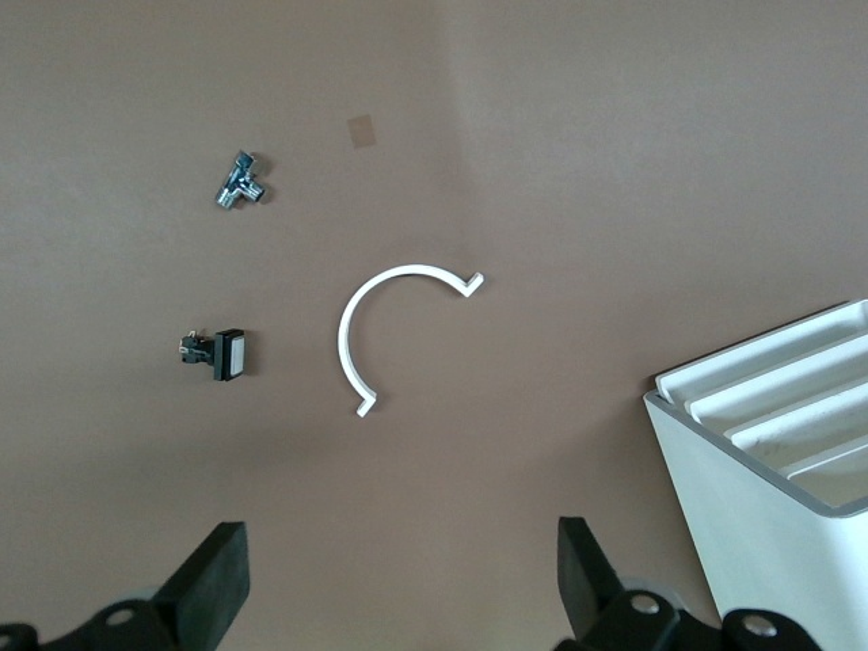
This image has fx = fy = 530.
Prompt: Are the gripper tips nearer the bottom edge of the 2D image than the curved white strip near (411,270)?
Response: yes

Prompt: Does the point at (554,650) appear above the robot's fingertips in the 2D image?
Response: no

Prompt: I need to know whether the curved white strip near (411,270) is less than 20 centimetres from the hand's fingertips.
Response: no

